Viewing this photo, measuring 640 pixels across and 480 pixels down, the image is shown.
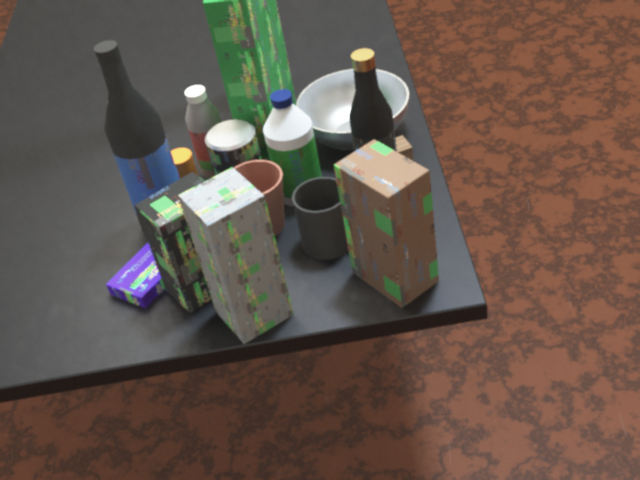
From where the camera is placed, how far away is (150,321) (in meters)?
1.187

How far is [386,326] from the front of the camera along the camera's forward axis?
113.2 centimetres

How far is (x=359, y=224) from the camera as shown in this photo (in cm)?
110.7

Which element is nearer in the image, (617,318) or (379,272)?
(379,272)

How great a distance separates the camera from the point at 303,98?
4.679 ft

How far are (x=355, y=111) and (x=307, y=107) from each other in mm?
243

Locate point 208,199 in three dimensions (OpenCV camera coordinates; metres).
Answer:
(-0.129, -0.047, 1.034)

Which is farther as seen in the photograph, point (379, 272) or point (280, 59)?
point (280, 59)

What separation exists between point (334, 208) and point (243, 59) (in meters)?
0.258

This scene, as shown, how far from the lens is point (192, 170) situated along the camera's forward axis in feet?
4.404

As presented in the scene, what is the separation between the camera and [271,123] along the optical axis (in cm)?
124.5

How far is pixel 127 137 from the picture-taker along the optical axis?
1184mm

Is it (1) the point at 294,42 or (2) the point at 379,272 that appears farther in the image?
(1) the point at 294,42

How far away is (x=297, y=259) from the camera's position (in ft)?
4.049

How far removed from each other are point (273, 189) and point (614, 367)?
3.245 feet

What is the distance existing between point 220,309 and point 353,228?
0.201 metres

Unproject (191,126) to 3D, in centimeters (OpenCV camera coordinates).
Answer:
(-19.3, -17.0, 134.2)
